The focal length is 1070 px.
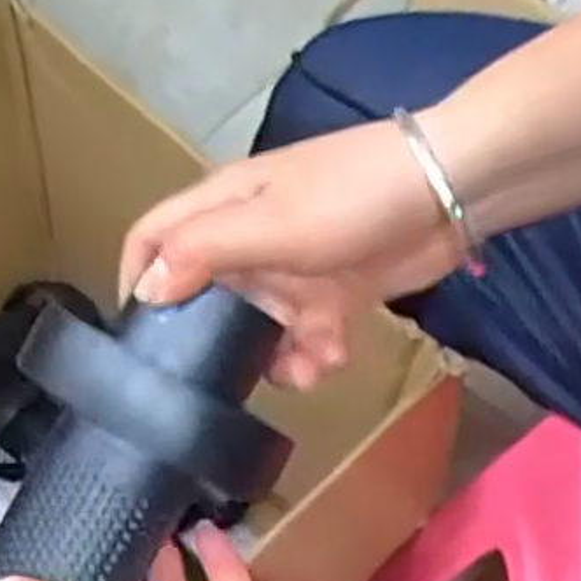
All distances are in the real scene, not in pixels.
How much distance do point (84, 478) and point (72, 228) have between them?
0.61 metres

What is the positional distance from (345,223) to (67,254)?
645mm

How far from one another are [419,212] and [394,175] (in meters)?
0.01

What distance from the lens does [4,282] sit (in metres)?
0.95

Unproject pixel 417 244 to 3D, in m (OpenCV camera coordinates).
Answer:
(0.041, -0.015, 0.358)

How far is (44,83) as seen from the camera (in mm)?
801

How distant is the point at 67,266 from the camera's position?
96.3 centimetres

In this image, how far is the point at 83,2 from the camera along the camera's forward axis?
47.07 inches

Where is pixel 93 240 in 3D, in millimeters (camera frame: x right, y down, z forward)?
(-177, -45, 952)

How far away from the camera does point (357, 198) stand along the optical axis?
1.136 feet

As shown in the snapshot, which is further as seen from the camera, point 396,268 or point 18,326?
point 18,326

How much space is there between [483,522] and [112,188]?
1.537ft

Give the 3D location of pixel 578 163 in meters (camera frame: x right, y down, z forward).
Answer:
(0.090, -0.040, 0.353)

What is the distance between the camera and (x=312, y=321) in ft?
1.28

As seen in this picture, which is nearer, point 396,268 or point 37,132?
point 396,268

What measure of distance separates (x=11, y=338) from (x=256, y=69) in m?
0.53

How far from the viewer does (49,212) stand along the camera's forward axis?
0.91 metres

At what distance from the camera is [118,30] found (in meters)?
1.21

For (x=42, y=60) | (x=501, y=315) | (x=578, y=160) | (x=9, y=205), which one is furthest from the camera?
(x=9, y=205)

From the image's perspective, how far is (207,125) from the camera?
4.169 ft

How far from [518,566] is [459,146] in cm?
26.3

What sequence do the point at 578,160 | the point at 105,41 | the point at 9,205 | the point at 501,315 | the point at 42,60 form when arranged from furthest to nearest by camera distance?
the point at 105,41
the point at 9,205
the point at 42,60
the point at 501,315
the point at 578,160
